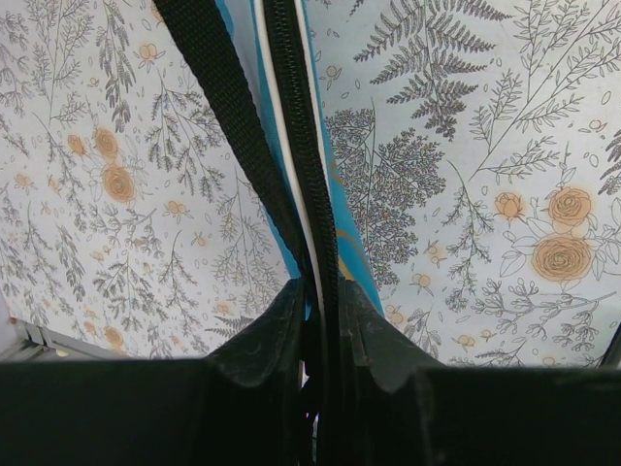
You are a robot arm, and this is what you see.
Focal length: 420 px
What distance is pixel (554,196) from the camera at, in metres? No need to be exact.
0.28 m.

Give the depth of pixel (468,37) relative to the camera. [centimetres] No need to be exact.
26 cm.

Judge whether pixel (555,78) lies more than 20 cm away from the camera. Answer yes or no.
Yes.

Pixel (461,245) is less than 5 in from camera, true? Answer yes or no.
No.

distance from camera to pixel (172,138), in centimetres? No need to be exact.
38 cm.

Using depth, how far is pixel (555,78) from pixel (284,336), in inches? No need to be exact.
10 in.

